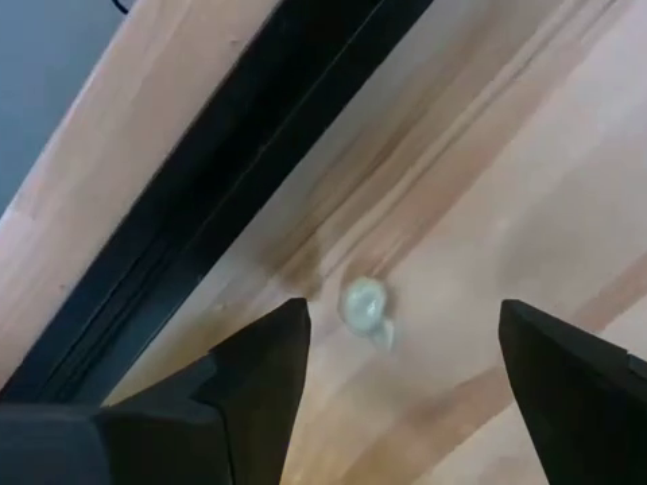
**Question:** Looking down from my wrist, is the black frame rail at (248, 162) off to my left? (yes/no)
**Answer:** yes

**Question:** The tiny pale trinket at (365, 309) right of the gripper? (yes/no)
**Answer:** no

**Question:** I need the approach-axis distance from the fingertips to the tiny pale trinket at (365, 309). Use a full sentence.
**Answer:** Depth-wise, along the approach, the tiny pale trinket at (365, 309) lies in front of the fingers by 7 mm.

